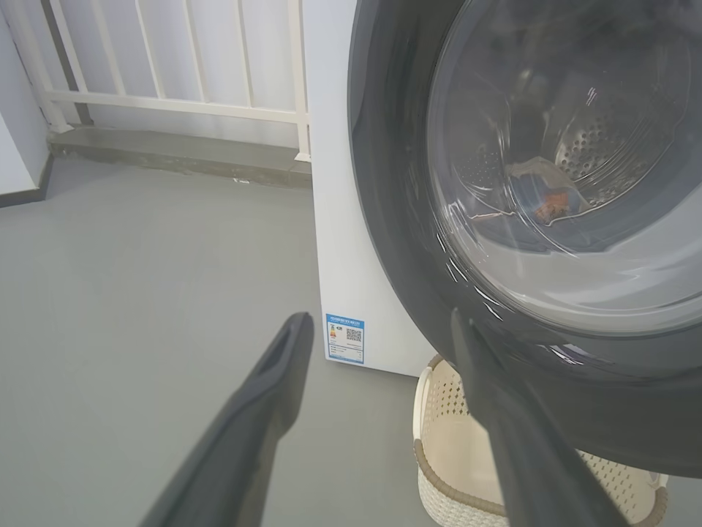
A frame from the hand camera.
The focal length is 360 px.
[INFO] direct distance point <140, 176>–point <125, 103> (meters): 0.28
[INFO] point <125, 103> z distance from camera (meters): 1.49
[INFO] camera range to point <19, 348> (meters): 0.74
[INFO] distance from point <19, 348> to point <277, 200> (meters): 0.80
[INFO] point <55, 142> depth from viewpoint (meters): 1.51
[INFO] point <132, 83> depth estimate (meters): 1.44
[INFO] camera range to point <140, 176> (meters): 1.53
